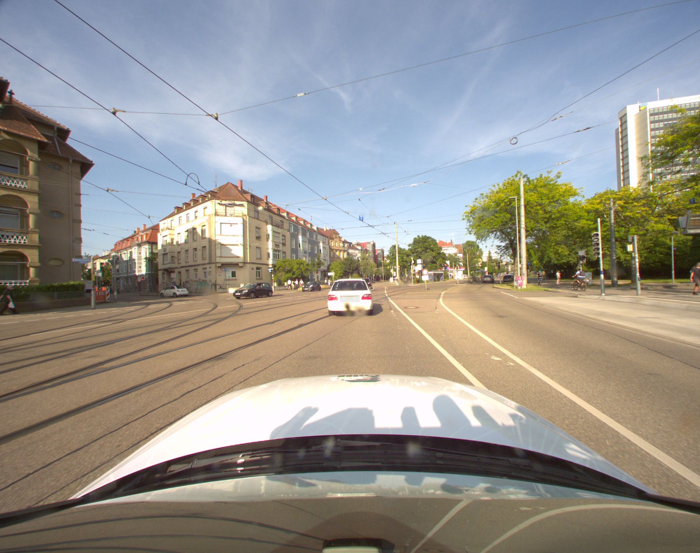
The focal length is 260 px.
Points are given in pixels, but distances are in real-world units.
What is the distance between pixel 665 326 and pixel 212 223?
150 ft

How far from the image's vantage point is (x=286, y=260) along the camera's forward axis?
47.7 m

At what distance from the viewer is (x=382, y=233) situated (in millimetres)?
22097

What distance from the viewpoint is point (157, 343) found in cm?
649

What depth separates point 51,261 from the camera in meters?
21.7

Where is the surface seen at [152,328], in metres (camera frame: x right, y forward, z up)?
(-6.88, 8.92, -1.79)

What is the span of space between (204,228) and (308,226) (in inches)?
1194

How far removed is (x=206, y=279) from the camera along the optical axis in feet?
135

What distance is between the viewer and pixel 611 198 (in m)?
26.6

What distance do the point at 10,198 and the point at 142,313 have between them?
701 inches

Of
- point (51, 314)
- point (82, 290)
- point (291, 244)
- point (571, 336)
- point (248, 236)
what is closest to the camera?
point (571, 336)

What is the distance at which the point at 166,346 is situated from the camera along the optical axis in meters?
6.21

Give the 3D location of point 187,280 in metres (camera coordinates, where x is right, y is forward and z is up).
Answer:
(-28.95, 45.24, -0.95)

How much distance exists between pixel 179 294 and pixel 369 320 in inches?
1253

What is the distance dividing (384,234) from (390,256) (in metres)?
48.5

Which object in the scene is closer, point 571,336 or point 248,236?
point 571,336

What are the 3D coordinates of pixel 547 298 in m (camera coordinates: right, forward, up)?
(11.05, 15.05, -1.34)

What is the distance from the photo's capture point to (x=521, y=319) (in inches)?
346

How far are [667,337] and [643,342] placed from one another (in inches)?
35.5

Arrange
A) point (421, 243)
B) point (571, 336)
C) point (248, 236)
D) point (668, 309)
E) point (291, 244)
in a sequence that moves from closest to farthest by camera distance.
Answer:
point (571, 336), point (668, 309), point (248, 236), point (291, 244), point (421, 243)

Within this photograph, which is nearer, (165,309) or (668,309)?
(668,309)

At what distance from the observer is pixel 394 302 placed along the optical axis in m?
15.4

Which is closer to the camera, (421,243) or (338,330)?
(338,330)
